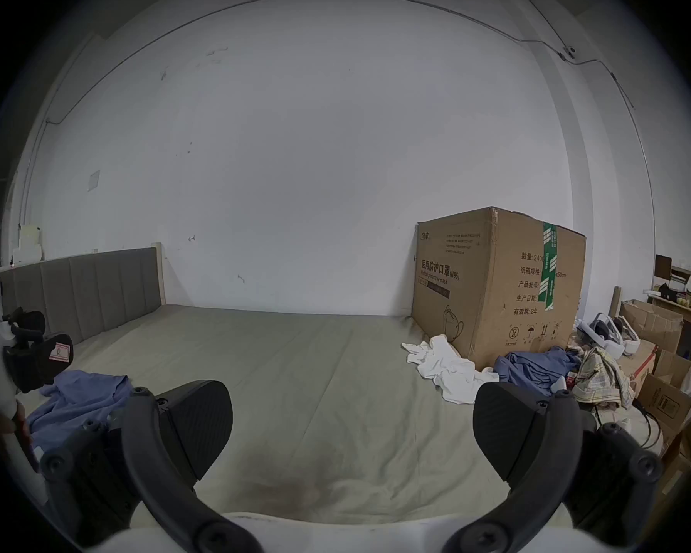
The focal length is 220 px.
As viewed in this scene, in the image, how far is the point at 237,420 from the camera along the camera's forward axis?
1.179 ft

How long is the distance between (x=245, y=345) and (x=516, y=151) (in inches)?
73.83

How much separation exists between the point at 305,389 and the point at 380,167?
3.438 feet

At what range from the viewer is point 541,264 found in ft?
1.621

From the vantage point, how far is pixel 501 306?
513 mm

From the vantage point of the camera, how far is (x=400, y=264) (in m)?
1.124

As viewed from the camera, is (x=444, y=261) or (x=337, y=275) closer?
(x=444, y=261)

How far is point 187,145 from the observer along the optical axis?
3.203 feet

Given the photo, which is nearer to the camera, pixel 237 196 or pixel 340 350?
pixel 340 350

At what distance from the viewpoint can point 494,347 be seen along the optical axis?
1.743 ft

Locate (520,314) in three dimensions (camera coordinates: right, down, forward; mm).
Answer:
(527, 111, 516)

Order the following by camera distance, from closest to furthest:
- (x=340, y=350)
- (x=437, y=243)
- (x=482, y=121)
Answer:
(x=340, y=350) → (x=437, y=243) → (x=482, y=121)

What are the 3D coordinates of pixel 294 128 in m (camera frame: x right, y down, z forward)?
(-0.281, -0.803, 0.995)

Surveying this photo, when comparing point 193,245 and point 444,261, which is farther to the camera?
point 193,245

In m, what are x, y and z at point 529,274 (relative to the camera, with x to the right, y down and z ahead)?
(0.542, -0.010, 0.498)

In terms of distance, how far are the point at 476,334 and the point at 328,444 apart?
0.479 metres

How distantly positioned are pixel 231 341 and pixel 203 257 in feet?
2.090

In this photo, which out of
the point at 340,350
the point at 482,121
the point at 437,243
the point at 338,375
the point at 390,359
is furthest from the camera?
the point at 482,121

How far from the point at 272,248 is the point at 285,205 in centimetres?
23.0

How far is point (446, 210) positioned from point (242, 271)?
1.152 meters

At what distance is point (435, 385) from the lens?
51.3cm

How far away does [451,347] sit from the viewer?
24.94 inches

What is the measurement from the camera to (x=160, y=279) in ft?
3.490
